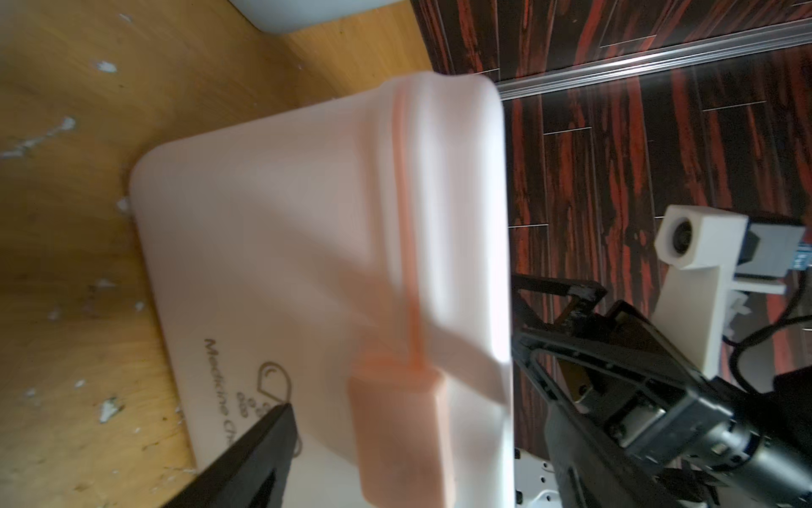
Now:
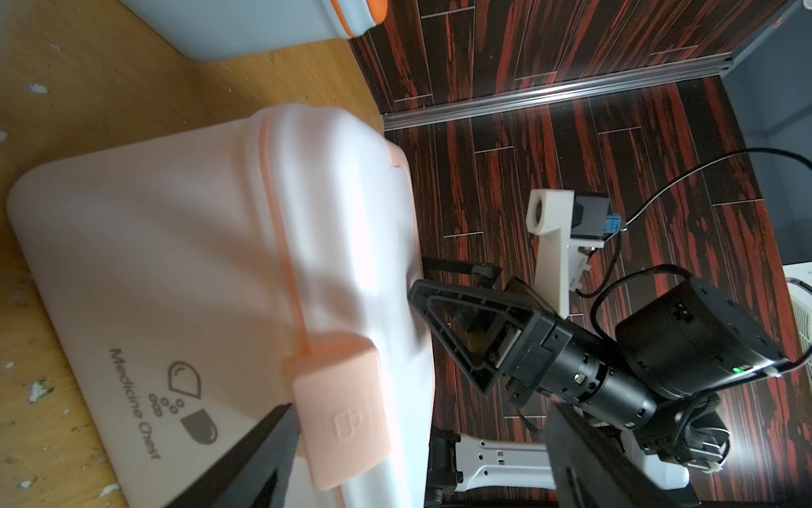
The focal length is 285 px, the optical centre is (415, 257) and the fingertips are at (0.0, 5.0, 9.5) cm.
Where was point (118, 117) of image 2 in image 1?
[189, 99]
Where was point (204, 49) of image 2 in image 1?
[275, 18]
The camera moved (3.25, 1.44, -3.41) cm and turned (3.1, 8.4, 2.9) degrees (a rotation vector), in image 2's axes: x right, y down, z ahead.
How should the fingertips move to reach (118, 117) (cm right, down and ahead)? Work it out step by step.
Match in image 1: (189, 99)
Lens distortion: small
Without the rotation = (189, 99) rotated by (-3.1, -8.4, -2.9) degrees = (111, 112)
Parallax in x = 111 − 118 = -7 px, too small to triangulate
Depth ≈ 16.7 cm
Right of the camera ≈ -17.5 cm
Down from the camera ≈ -7.7 cm
From the fingertips = (right, down, depth) − fingertips = (-17.5, -7.7, 16.7) − (0.0, 5.0, 9.5) = (-17.5, -12.7, 7.2) cm
If I closed now, would that point be between the fingertips? no
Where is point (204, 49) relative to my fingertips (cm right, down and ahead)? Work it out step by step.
Match in image 1: (275, 18)
Lens distortion: small
Without the rotation = (275, 18) rotated by (-3.1, -8.4, -2.9) degrees = (214, 32)
Parallax in y = 32 − 49 = -17 px
Pixels from centre = 32 − 257 = -225 px
Depth = (focal length × move down − pixels from centre × move ahead) / parallax = (285 × 1.44 − (-225) × (-3.41)) / (-17) = (410.4 − 767.25) / (-17) = -356.85 / (-17) = 21.0 cm
Right of the camera ≈ -15.6 cm
Down from the camera ≈ -14.4 cm
From the fingertips = (right, down, depth) − fingertips = (-15.6, -14.4, 21.0) − (0.0, 5.0, 9.5) = (-15.6, -19.4, 11.5) cm
If I closed now, would that point be between the fingertips? no
